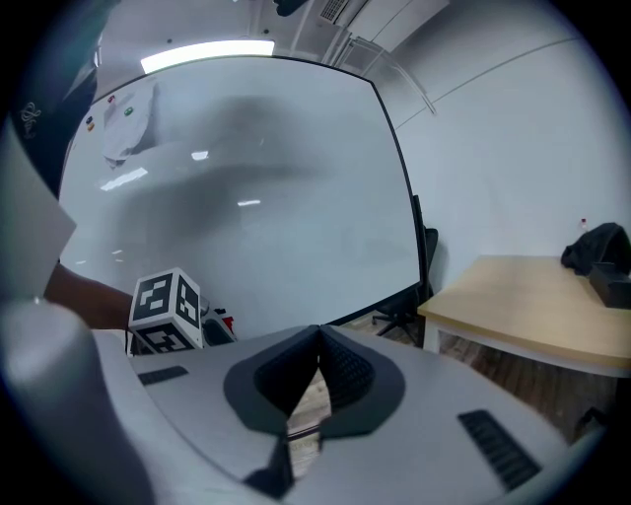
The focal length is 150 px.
A straight line from the surface at x=267, y=313 to the surface at x=367, y=205 would be thirty-seven centimetres long.
Of the surface at x=449, y=217 and the surface at x=267, y=313, the one farther from the camera is the surface at x=449, y=217.
The surface at x=341, y=323 and the surface at x=401, y=214 sit about thirty-nine centimetres from each other.
Comparing the surface at x=401, y=214 and the surface at x=349, y=220, the more distant object is the surface at x=401, y=214.
The scene depth at the surface at x=341, y=323 is thirty-six centimetres.
Looking through the camera, the surface at x=367, y=205 is about thirty-nine centimetres away.
The depth of the surface at x=330, y=118 is thirty-five centimetres.
Taking depth into account, the surface at x=330, y=118 and the surface at x=449, y=217 are one hundred thirty-four centimetres apart.
